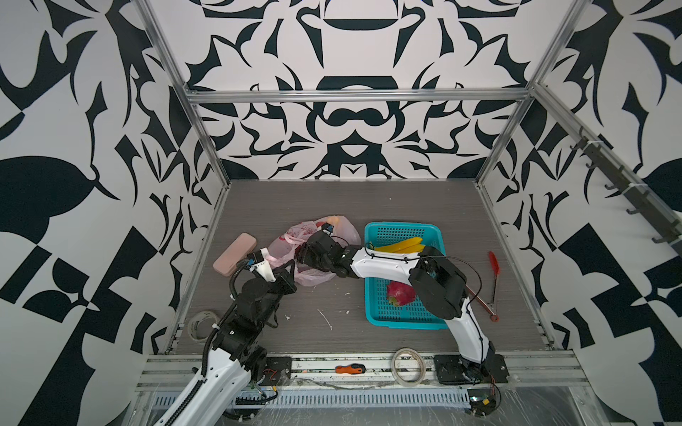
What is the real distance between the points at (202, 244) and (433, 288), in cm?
93.3
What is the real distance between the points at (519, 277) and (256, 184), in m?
1.156
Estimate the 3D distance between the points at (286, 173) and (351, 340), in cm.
77.8
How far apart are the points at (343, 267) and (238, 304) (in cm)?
26.1
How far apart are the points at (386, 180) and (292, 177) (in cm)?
44.8
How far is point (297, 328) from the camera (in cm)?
83.8
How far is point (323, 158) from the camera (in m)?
1.203
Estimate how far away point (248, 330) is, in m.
0.599
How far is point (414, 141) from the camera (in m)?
1.150
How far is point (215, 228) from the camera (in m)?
1.119
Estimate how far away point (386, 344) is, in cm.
80.5
